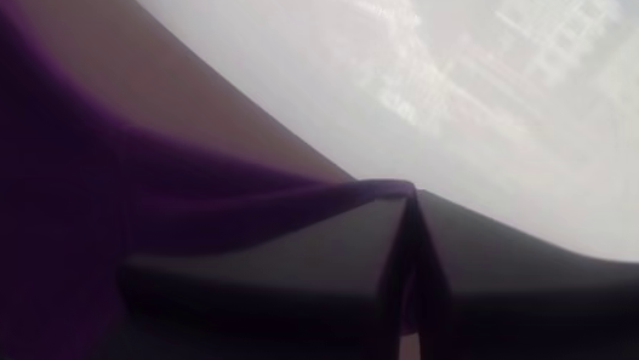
<question>For this image, determine the depth of pixel (638, 149). Answer in centimeters.</question>
<answer>34.1 cm</answer>
<question>Are the camera and pixel (471, 81) separated by more than 20 cm? Yes or no?</question>
<answer>Yes</answer>
<question>From where this photo was taken, how far away is pixel (503, 235) in centimeters?</question>
<answer>6.1 cm</answer>
<question>what's the gap in depth from pixel (214, 355) to pixel (347, 10)
Answer in centimeters.</question>
<answer>41.3 cm</answer>
<question>From the camera's point of view, is pixel (183, 356) or pixel (412, 35) farther away?</question>
<answer>Pixel (412, 35)</answer>
